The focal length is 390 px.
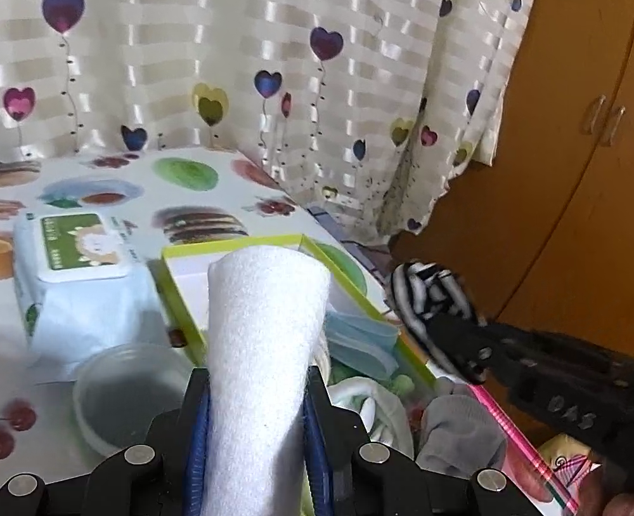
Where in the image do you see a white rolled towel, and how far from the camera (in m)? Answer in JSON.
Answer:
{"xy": [266, 355], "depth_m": 0.105}

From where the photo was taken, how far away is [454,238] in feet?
3.361

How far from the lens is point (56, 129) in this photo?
1.496 feet

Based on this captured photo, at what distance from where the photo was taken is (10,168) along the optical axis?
0.388m

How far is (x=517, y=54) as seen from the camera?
78.9 centimetres

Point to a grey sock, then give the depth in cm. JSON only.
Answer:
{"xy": [463, 431], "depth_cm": 20.4}

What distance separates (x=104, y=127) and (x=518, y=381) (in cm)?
60.2

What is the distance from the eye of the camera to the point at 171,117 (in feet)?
1.874

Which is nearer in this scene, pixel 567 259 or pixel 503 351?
pixel 503 351

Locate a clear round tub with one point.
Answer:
[127,399]

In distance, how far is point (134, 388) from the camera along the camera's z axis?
0.563 feet

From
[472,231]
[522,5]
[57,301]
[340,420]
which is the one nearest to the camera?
[340,420]

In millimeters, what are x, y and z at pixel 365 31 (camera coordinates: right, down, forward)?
(109, -435, 664)

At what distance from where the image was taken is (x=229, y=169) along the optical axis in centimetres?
54.9

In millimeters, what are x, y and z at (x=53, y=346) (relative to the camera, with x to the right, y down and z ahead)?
(-151, 51, 185)

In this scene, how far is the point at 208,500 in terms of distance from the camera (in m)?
0.080

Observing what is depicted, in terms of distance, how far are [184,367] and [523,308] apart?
36.83 inches

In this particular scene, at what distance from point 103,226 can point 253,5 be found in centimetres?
43.7

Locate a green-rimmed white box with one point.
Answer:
(234, 244)

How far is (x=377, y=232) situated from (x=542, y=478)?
0.830 m

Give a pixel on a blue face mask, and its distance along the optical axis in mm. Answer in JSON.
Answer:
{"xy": [364, 345], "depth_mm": 304}

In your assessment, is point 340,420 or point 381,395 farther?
point 381,395
